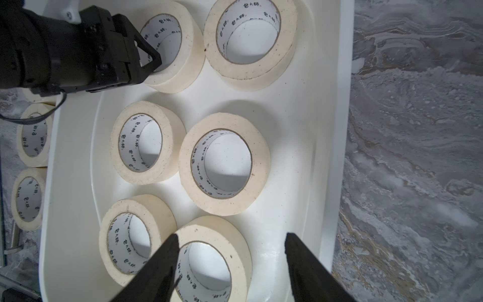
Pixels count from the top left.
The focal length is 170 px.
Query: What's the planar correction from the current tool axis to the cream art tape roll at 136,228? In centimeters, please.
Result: Left 16.3 cm and down 14.9 cm.
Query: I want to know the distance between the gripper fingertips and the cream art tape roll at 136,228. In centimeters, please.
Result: ~25.7 cm.
